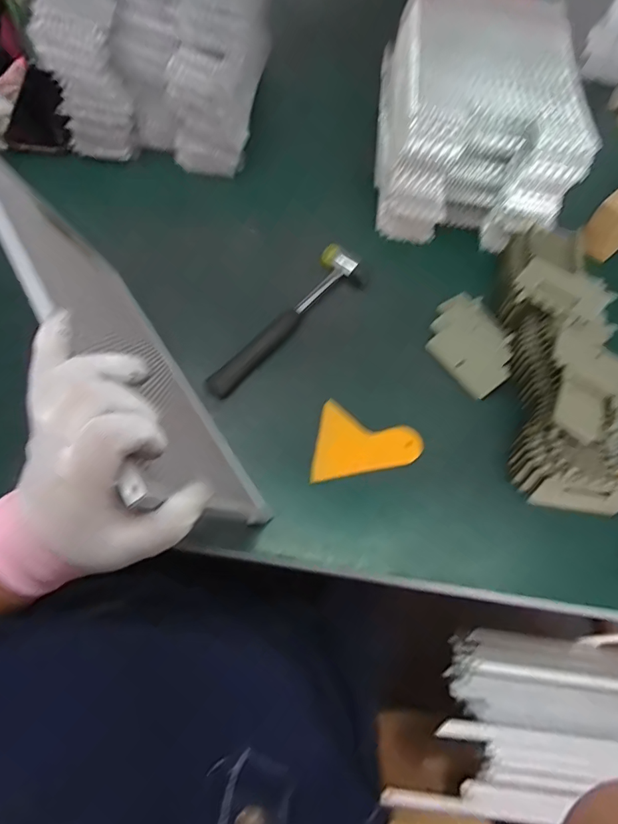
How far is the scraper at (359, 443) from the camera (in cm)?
46.2
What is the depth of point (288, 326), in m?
0.511
